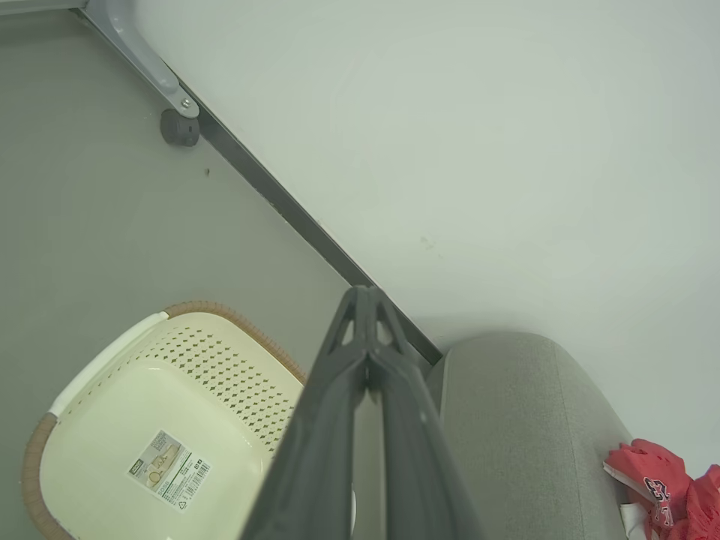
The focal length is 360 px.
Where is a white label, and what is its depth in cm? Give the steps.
Position in the image: (171, 471)
Edges: (143, 451), (198, 490)
Apparent size = sqrt((198 - 143)**2 + (490 - 451)**2) = 67 px
True size ~ 8.1 cm
Distance from the camera = focal length * true size / apparent size = 360 * 8.1 / 67 = 43.5 cm
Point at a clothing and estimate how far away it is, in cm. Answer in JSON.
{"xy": [681, 508], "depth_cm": 46.3}
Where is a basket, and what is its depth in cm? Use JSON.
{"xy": [151, 447], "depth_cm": 42.1}
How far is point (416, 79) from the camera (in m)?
0.518
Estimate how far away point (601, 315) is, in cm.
69.6
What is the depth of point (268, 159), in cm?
65.2
